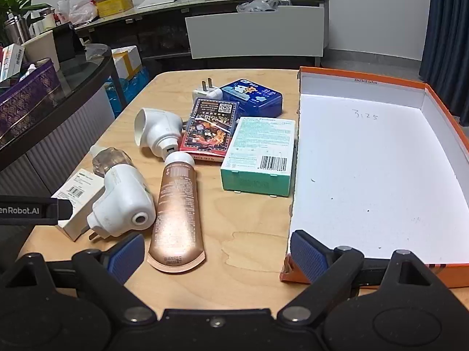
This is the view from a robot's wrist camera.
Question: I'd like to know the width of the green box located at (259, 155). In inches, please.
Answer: around 2.8 inches

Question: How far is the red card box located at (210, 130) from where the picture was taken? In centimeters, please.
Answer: around 32.7 centimeters

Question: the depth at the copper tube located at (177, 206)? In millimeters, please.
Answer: around 252 millimeters

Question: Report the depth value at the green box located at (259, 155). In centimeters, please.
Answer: around 27.9 centimeters

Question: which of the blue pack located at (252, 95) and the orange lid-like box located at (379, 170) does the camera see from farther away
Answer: the blue pack

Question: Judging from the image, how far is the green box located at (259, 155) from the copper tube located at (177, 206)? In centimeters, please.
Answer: around 9.8 centimeters

